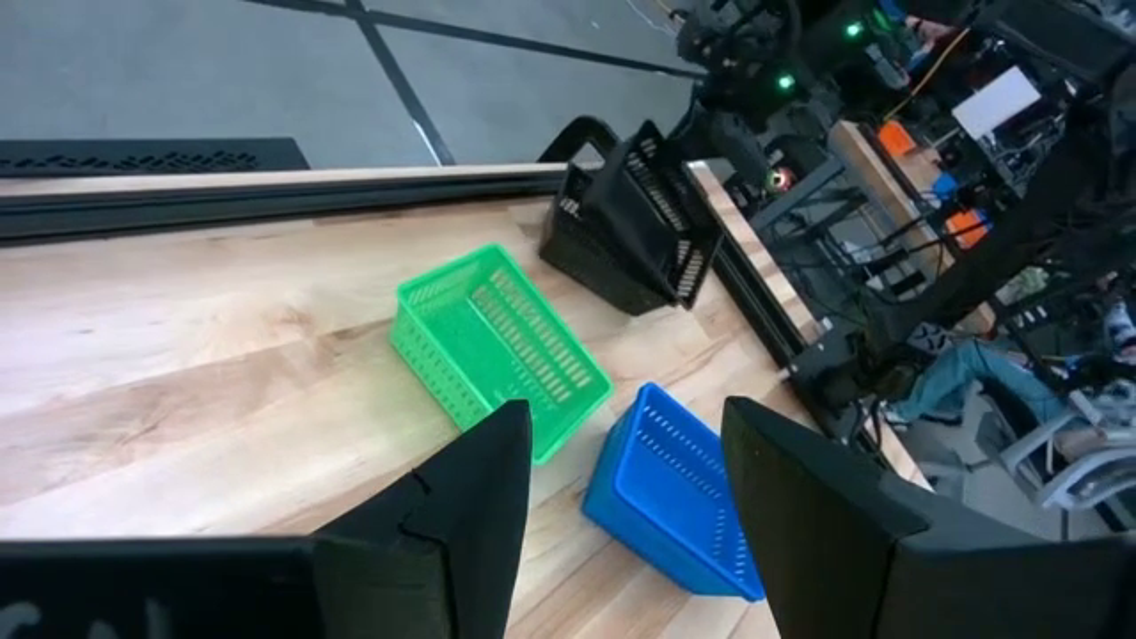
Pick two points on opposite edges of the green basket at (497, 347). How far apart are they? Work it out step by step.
Physical size ~ 11.8 cm
Edges: (438, 402), (552, 309)
Apparent size = sqrt((552 - 438)**2 + (402 - 309)**2) = 147 px
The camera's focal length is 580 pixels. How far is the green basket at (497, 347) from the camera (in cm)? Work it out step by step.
Depth = focal length * physical size / apparent size = 580 * 11.8 / 147 = 46.6 cm
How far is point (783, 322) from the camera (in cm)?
80.1
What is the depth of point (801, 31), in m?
0.446
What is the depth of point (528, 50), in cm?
262.8
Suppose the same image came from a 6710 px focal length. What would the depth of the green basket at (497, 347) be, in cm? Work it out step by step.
Depth = focal length * physical size / apparent size = 6710 * 11.8 / 147 = 538.6 cm
